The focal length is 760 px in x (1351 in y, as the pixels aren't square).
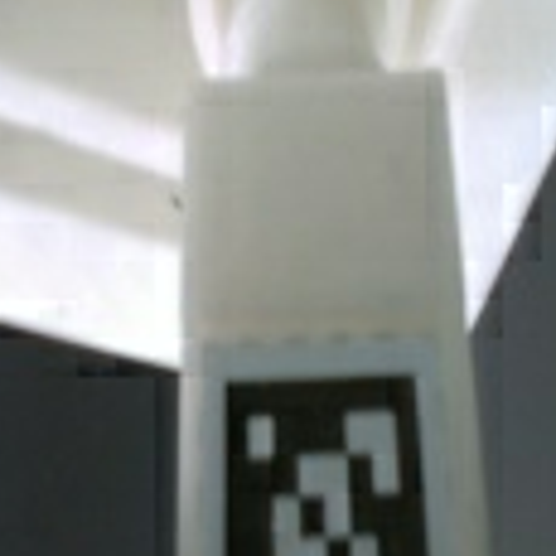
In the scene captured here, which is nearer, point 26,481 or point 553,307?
point 553,307

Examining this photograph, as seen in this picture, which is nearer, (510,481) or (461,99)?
(461,99)

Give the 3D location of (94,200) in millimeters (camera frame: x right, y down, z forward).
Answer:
(-32, -8, 134)

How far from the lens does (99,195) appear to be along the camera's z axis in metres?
0.134

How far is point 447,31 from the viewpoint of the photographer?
0.389 ft

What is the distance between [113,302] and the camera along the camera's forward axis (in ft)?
0.465

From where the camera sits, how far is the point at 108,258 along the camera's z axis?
0.137 meters

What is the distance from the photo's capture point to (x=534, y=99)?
0.404ft

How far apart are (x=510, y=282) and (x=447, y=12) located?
3.18 inches

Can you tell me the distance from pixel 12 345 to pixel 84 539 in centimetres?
5.6

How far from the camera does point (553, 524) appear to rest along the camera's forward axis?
0.238 metres

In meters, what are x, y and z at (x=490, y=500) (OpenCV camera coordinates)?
(0.065, 0.038, 0.231)

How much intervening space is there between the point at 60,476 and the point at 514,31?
0.154m

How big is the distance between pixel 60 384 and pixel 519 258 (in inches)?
4.69

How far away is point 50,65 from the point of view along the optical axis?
0.131m

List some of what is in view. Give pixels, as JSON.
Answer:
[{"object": "leg", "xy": [321, 297]}]

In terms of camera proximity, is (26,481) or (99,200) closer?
(99,200)

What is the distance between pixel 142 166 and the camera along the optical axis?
0.137 m
